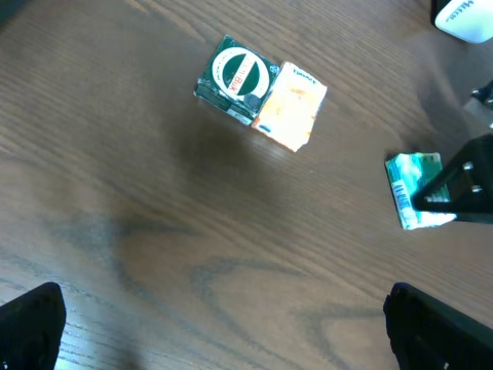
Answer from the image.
The TCP, moving up or down in the tool frame to center on the green packet at [236, 80], needs to go 24 millimetres up.
The approach-axis offset between the TCP and the green packet at [236, 80] is 246 millimetres.
In the left-right direction, the green packet at [236, 80] is displaced from the claw by 14 millimetres to the right.
